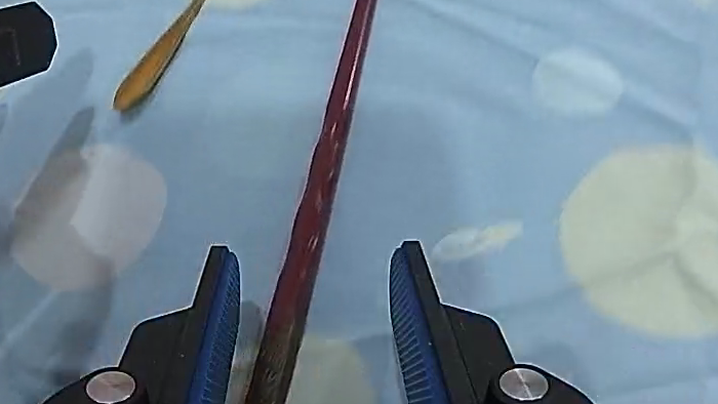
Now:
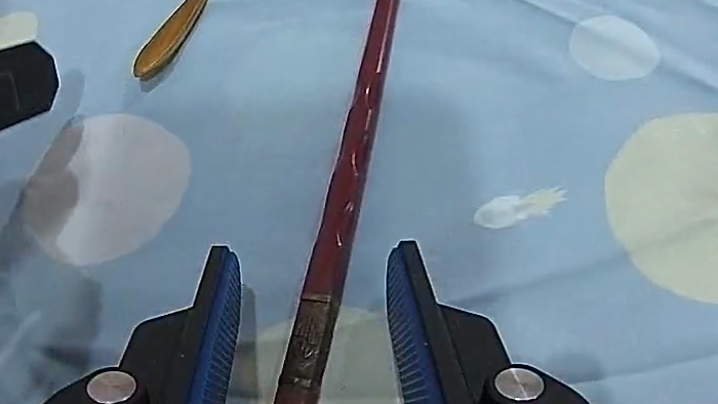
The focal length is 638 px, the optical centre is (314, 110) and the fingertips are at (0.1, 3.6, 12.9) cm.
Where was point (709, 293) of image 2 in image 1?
[660, 326]
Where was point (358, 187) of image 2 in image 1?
[322, 221]
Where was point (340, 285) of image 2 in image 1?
[303, 314]
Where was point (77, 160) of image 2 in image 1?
[60, 188]
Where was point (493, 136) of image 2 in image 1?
[455, 170]
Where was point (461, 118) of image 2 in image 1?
[424, 152]
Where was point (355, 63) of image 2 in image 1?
[324, 97]
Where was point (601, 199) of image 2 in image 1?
[557, 234]
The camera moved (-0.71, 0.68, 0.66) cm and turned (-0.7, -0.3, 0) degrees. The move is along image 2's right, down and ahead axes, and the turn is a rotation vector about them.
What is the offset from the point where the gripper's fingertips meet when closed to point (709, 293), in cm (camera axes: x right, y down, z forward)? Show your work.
Same point in image 1: (660, 326)
Lens distortion: too large to triangulate
Estimated depth ≈ 11.1 cm
Right of the camera ≈ 8.3 cm
Down from the camera ≈ 3.9 cm
From the fingertips = (right, down, depth) - fingertips = (8.3, 3.9, 11.1) - (0.1, 3.6, 12.9) = (8.2, 0.3, -1.8) cm
Would the fingertips close on that exact spot? no
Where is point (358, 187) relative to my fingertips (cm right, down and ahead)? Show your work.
Same point in image 1: (322, 221)
Lens distortion: small
Without the rotation = (322, 221) rotated by (0.7, 0.3, 0) degrees = (325, 213)
Parallax in x = 325 - 358 = -33 px
Pixels from centre = 325 - 314 = 11 px
Depth = (focal length · move right - pixels from centre · move ahead) / parallax = (638 · (-0.71) - 11 · 0.66) / (-33) = (-452.98 - 7.26) / (-33) = -460.24 / (-33) = 13.9 cm
Right of the camera = (x - centre x) · depth / focal length = (358 - 314) · 13.9 / 638 = 1.0 cm
Down from the camera = (y - centre y) · depth / focal length = (187 - 110) · 13.9 / 638 = 1.7 cm
From the fingertips = (right, down, depth) - fingertips = (1.0, 1.7, 13.9) - (0.1, 3.6, 12.9) = (0.9, -1.9, 1.0) cm
Would the fingertips close on that exact spot? maybe
